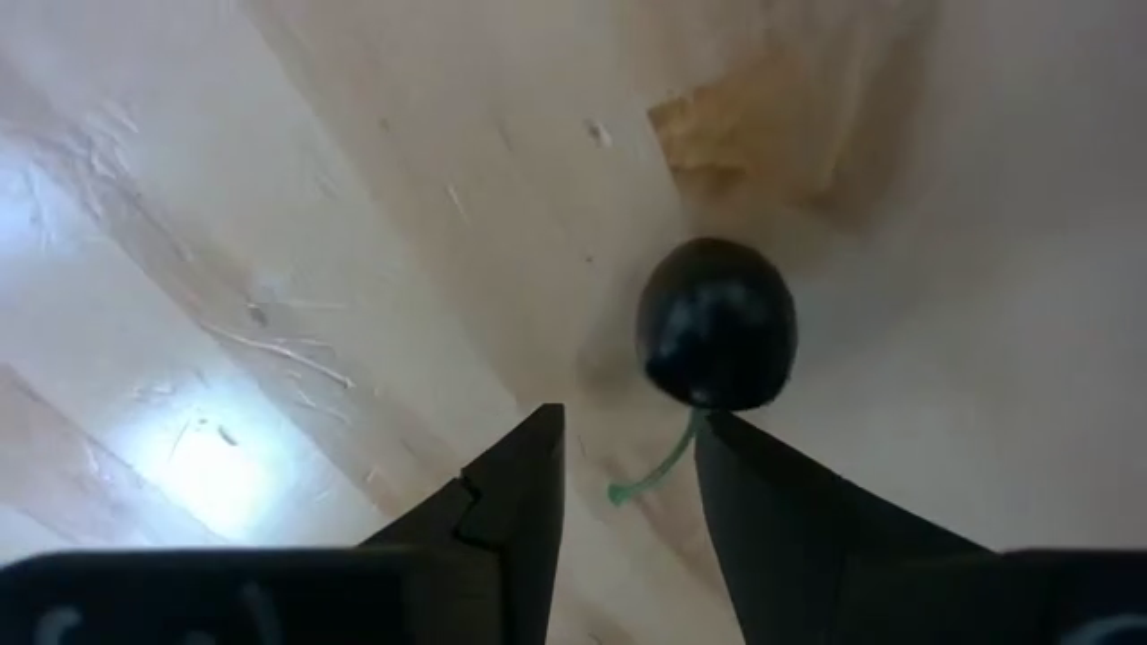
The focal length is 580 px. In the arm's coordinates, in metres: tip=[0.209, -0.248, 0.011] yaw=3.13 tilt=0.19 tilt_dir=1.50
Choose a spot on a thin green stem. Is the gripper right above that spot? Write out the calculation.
Thin green stem: pixel (660, 472)
Going straight down, the gripper lands at: (624, 352)
Error right in the picture: about 0.011 m
Error up in the picture: about -0.040 m
Picture right, in the arm's axes = (cos(yaw), sin(yaw)) = (cos(3.13), sin(3.13)) = (-1.000, 0.012)
Picture up, in the arm's axes = (-sin(yaw), cos(yaw)) = (-0.012, -1.000)
Move = error right * picture right + error up * picture up = 0.011 * (-1.000, 0.012) + (-0.040) * (-0.012, -1.000) = (-0.011, 0.040) m
New position = tip + move = (0.209, -0.248) + (-0.011, 0.040) = (0.198, -0.208) m
Distance to move = sqrt((-0.011)^2 + 0.040^2) = 0.041 m
Lined up (within 0.02 m)? 0.041 >= 0.02, so no
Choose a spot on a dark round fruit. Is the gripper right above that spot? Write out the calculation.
Dark round fruit: pixel (717, 323)
Going straight down, the gripper lands at: (624, 352)
Error right in the picture: about 0.016 m
Error up in the picture: about 0.018 m
Picture right, in the arm's axes = (cos(yaw), sin(yaw)) = (cos(3.13), sin(3.13)) = (-1.000, 0.012)
Picture up, in the arm's axes = (-sin(yaw), cos(yaw)) = (-0.012, -1.000)
Move = error right * picture right + error up * picture up = 0.016 * (-1.000, 0.012) + 0.018 * (-0.012, -1.000) = (-0.016, -0.018) m
New position = tip + move = (0.209, -0.248) + (-0.016, -0.018) = (0.193, -0.266) m
Distance to move = sqrt((-0.016)^2 + (-0.018)^2) = 0.024 m
Lined up (within 0.02 m)? 0.024 >= 0.02, so no
